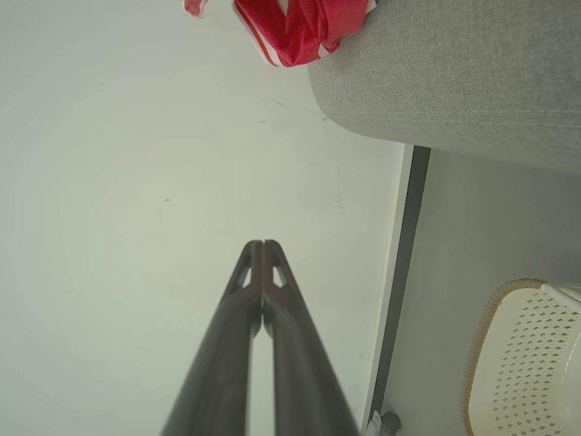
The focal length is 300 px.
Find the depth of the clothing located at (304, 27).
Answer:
about 24.8cm
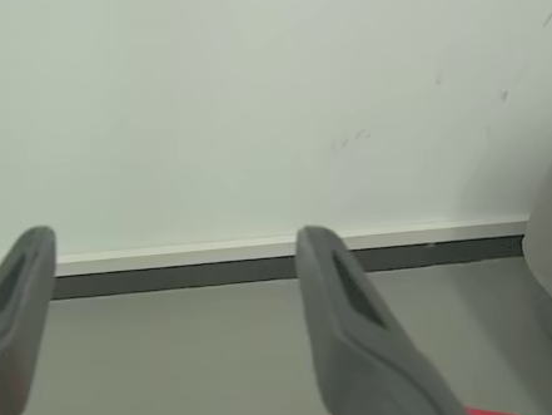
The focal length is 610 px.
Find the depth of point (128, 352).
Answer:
about 71.7cm
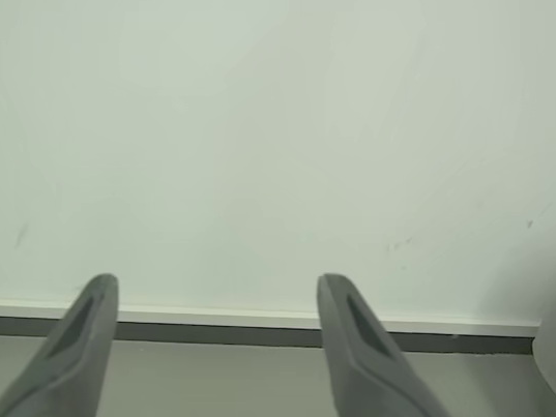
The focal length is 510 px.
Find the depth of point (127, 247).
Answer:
about 73.0cm
